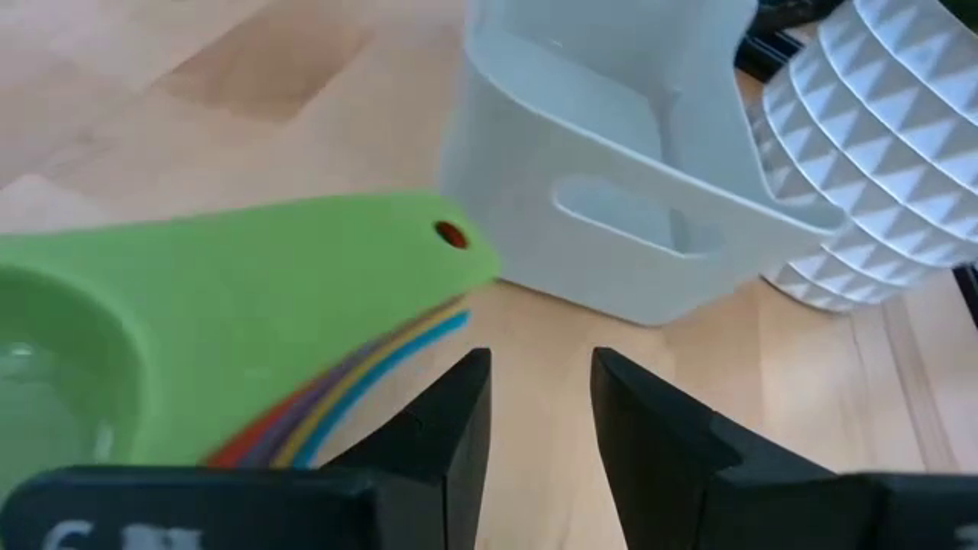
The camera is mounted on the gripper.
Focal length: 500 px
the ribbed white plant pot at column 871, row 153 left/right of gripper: right
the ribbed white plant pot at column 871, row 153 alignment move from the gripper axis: 5.9 inches right and 1.4 inches up
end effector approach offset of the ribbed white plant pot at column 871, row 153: 4.6 inches
